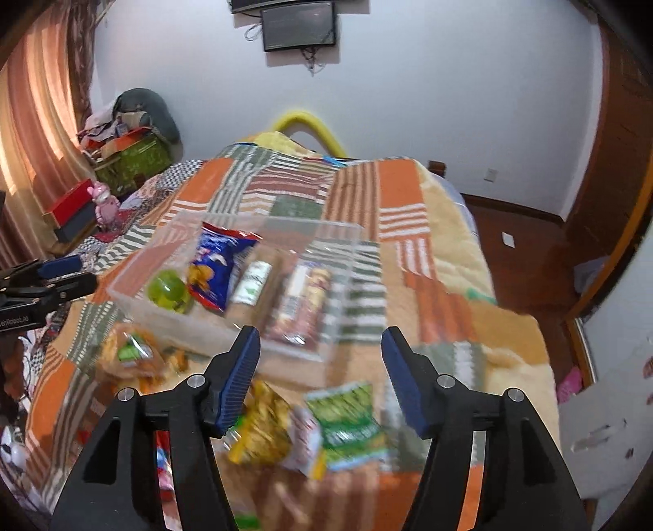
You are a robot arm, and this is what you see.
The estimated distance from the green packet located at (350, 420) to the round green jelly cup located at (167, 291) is 9.3 inches.
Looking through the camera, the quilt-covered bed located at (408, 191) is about 20.9 inches away.
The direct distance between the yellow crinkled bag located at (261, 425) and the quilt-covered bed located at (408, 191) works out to 21.1 inches.
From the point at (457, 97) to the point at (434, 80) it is 6.9 inches.
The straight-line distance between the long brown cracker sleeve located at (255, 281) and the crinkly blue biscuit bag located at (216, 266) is 2.1 inches.
